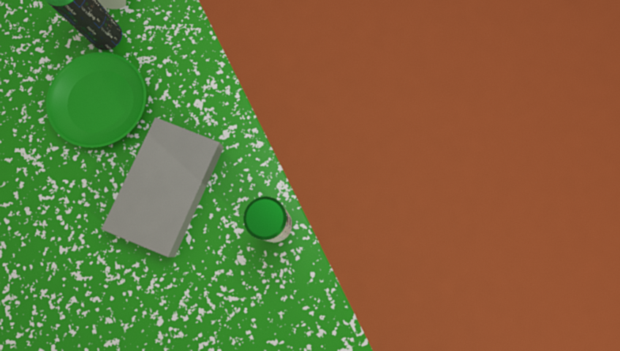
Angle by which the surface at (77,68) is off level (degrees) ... 31°
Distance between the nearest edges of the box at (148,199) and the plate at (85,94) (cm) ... 2.7 centimetres
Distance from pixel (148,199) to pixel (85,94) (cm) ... 21.5 centimetres
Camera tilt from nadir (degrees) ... 10°
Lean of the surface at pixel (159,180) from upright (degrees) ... 90°
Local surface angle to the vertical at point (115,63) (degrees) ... 61°
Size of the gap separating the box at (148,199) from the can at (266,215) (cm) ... 9.5 centimetres
